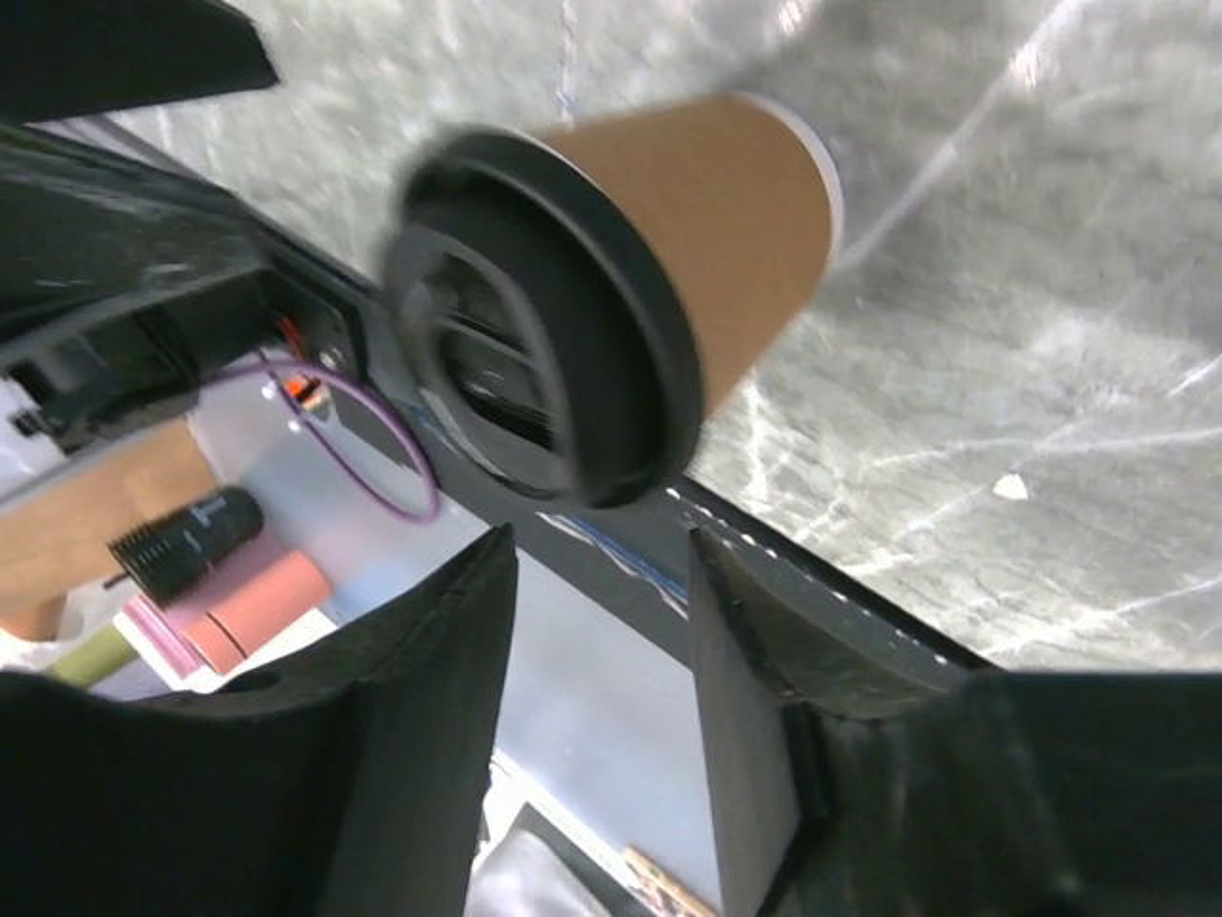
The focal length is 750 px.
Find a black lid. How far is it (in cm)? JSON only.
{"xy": [541, 329], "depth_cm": 13.0}
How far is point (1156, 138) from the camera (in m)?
0.150
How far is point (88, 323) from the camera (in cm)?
12.4
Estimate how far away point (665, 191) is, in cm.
14.5
